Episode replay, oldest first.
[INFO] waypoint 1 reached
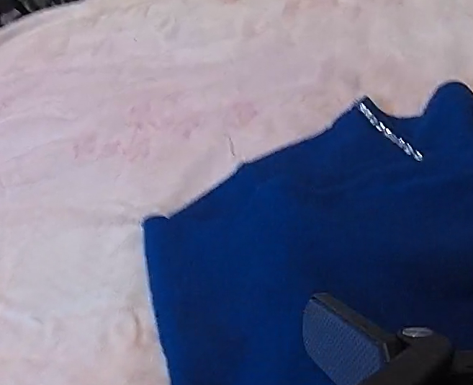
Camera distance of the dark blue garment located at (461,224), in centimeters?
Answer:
Maybe 23.0 cm.
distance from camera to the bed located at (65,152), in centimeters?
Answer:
It's 38.2 cm away.
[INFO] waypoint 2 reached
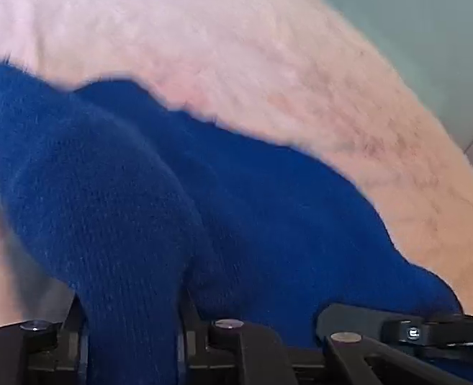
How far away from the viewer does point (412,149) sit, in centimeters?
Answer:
I'd say 54.0 cm.
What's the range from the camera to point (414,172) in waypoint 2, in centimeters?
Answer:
49.6 cm, roughly.
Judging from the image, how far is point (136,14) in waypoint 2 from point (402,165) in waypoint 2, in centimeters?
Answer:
approx 28.0 cm
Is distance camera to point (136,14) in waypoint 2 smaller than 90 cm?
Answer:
Yes
